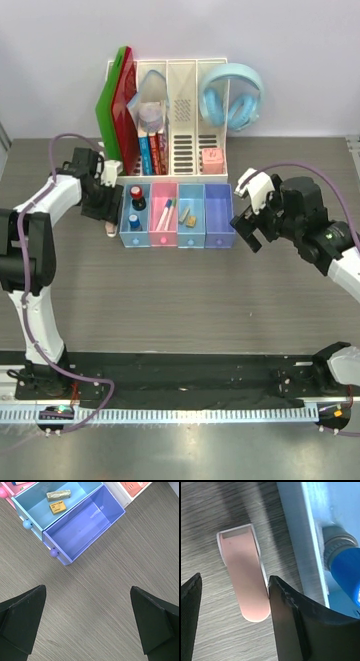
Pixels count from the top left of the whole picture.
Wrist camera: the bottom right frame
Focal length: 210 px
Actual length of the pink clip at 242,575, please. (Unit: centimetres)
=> 6.9cm
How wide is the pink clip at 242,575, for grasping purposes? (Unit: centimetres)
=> 2.3cm
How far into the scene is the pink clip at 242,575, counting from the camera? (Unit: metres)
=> 0.141m
